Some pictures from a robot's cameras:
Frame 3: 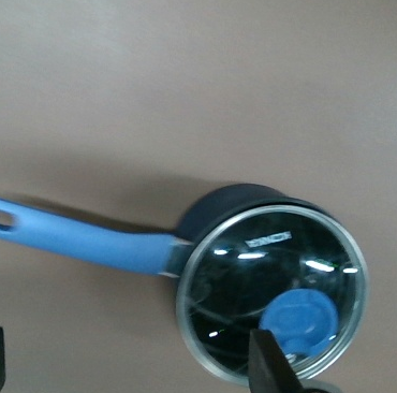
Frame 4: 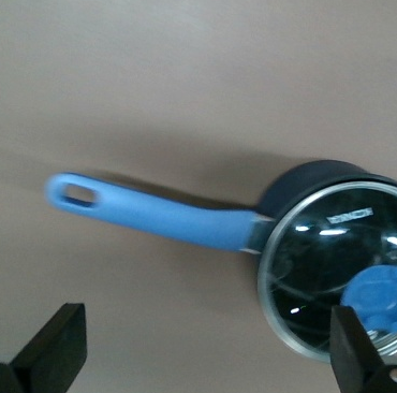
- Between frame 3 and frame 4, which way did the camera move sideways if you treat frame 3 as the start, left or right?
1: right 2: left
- 2
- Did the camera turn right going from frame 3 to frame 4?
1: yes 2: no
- 2
